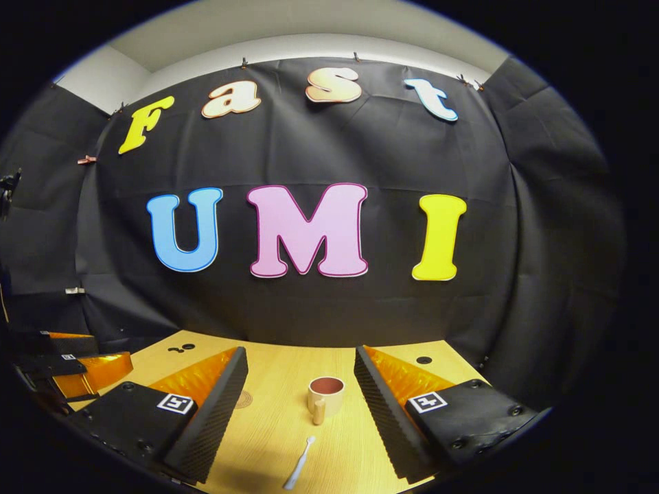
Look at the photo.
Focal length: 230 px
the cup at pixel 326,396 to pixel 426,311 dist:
19.0 inches
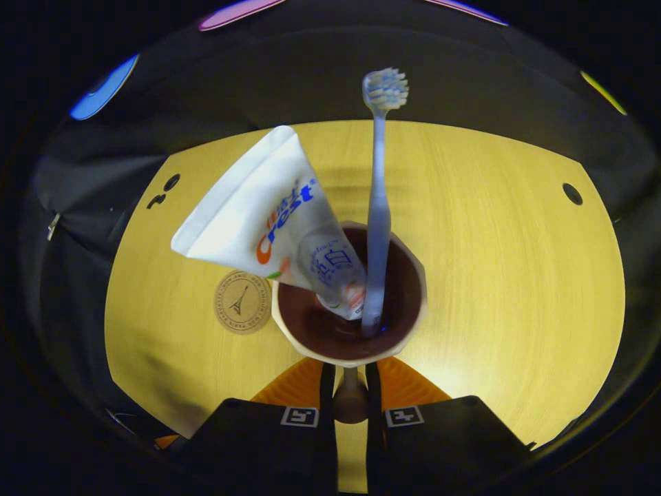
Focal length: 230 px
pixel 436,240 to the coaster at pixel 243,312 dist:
9.9 inches
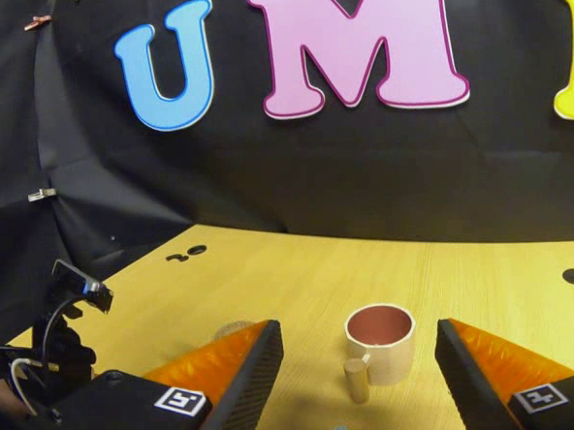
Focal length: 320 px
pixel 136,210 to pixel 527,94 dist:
40.6 inches
